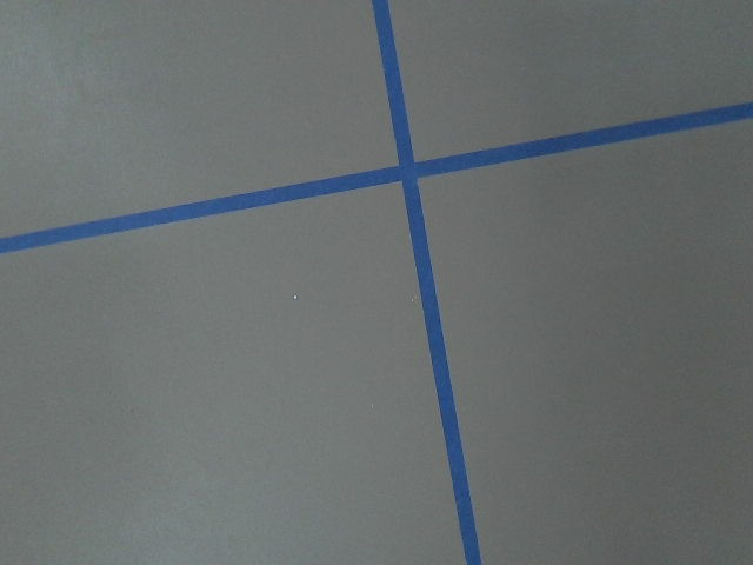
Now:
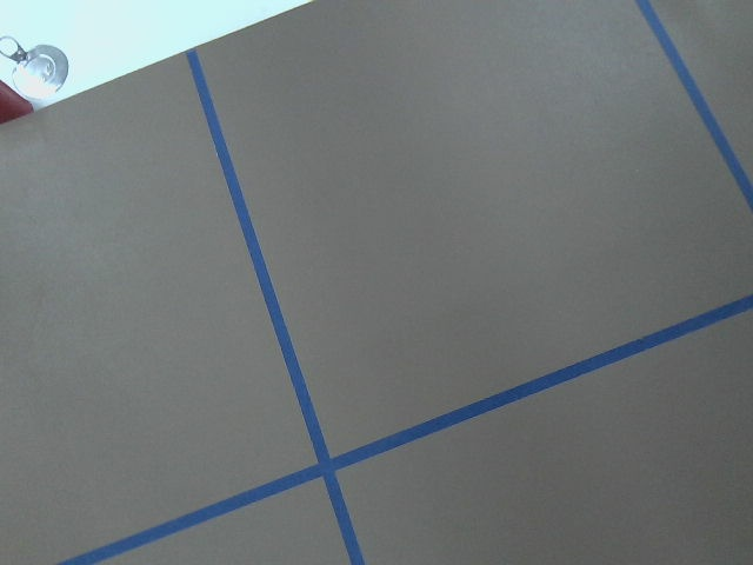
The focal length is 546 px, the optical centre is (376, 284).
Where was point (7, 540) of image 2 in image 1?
[10, 191]
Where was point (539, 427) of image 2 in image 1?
[677, 171]
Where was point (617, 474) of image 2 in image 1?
out of view
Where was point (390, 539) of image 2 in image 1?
[468, 266]
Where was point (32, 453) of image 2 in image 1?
[47, 94]
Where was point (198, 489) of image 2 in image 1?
[248, 170]
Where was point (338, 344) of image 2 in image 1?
[450, 24]
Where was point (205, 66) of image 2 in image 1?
out of view
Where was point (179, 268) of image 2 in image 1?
out of view
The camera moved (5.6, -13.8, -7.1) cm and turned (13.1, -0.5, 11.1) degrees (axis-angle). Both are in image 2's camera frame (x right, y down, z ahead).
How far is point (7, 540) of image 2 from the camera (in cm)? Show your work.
In image 1: (10, 191)
Lens distortion: small
Corrected for the turn = (10, 191) rotated by (-13.1, 0.5, -11.1) degrees = (17, 388)
Parallax in y = 388 - 540 = -152 px
Pixels from centre = 388 - 284 = 104 px
Depth = (focal length * move down - pixels from centre * move ahead) / parallax = (546 * (-13.8) - 104 * (-7.1)) / (-152) = (-7534.8 - (-738.4)) / (-152) = -6796.4 / (-152) = 44.7 cm
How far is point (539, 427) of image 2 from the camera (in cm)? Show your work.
In image 1: (677, 171)
Lens distortion: small
Corrected for the turn = (677, 171) rotated by (-13.1, 0.5, -11.1) degrees = (659, 242)
Parallax in y = 242 - 427 = -185 px
Pixels from centre = 242 - 284 = -42 px
Depth = (focal length * move down - pixels from centre * move ahead) / parallax = (546 * (-13.8) - (-42) * (-7.1)) / (-185) = (-7534.8 - 298.2) / (-185) = -7833 / (-185) = 42.3 cm
